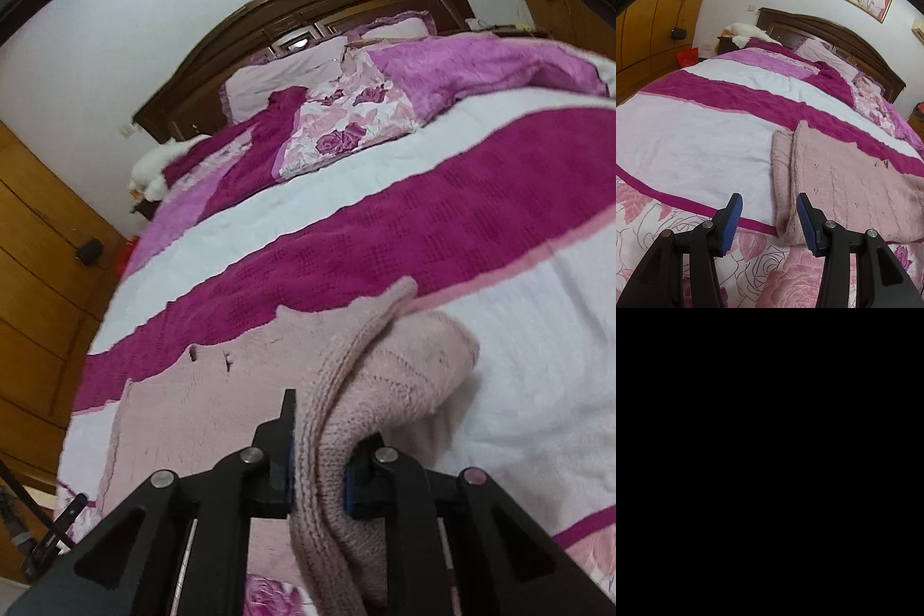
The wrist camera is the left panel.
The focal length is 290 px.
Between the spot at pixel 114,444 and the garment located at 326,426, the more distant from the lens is the spot at pixel 114,444.
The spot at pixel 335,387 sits 0.09 m from the camera.
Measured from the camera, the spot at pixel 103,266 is 1.87 m away.
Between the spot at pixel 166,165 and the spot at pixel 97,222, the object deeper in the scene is the spot at pixel 97,222.
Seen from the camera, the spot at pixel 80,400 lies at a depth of 0.58 m.
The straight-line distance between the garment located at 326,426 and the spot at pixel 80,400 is 0.83 m.
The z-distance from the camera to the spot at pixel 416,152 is 0.34 m.
